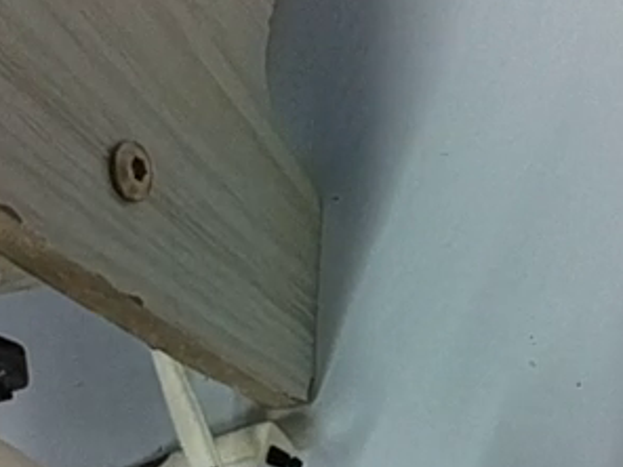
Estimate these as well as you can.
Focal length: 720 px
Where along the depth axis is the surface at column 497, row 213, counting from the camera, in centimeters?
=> ~21.6 centimetres
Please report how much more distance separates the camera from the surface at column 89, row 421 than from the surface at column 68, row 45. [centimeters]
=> ~11.0 centimetres
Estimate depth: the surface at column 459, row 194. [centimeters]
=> ~22.4 centimetres
